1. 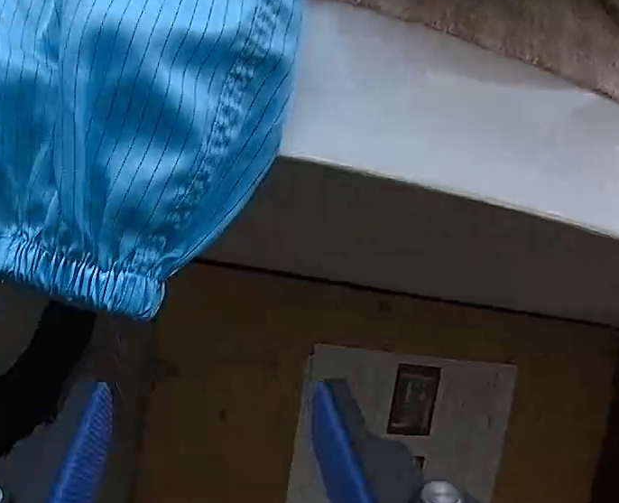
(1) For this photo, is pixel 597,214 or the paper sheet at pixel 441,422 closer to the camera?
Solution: Pixel 597,214.
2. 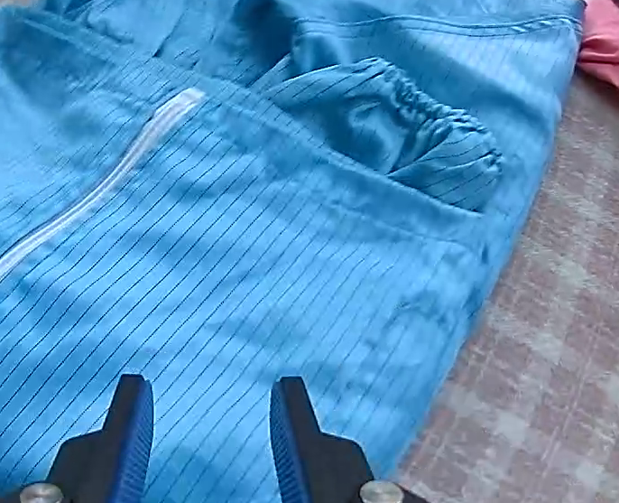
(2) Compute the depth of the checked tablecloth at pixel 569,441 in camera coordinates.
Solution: Roughly 19.7 cm.
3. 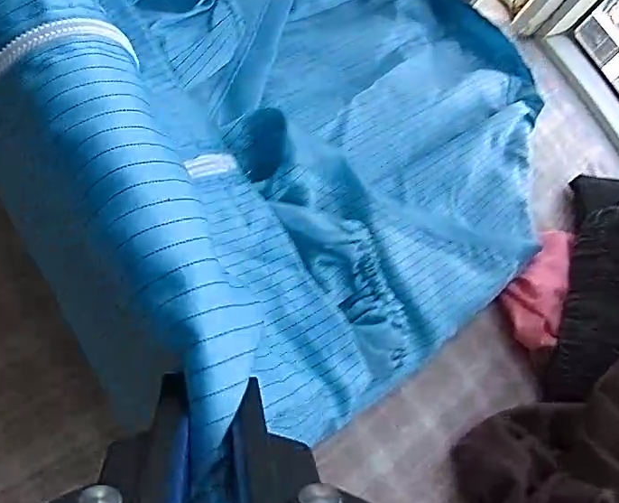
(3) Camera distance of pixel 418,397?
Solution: Roughly 31.6 cm.
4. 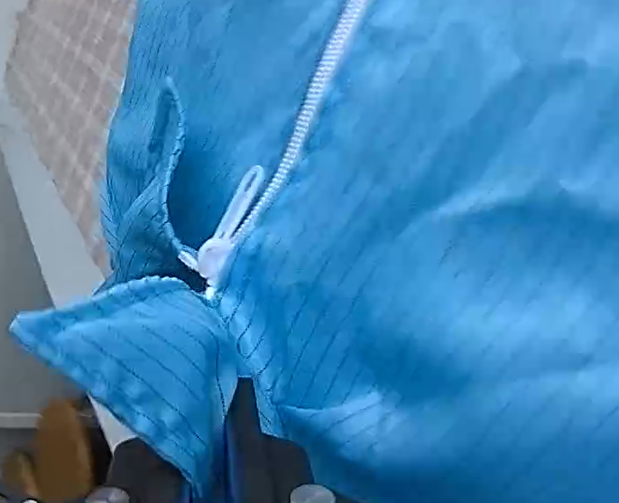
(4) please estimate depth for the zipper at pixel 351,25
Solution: Roughly 14.7 cm.
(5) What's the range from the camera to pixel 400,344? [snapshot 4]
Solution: Roughly 12.5 cm.
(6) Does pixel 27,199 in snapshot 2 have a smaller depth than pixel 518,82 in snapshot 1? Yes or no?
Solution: Yes.
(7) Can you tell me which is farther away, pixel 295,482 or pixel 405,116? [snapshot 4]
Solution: Pixel 405,116.
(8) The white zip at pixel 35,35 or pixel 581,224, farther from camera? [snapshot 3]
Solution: Pixel 581,224.
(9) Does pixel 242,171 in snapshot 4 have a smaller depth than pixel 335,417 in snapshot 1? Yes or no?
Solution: No.
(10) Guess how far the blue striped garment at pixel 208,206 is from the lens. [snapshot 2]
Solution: Roughly 20.0 cm.
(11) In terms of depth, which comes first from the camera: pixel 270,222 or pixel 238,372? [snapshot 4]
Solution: Pixel 238,372.
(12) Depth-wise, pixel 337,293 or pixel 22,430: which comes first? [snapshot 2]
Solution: Pixel 22,430.
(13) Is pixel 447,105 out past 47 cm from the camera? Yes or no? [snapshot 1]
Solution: No.
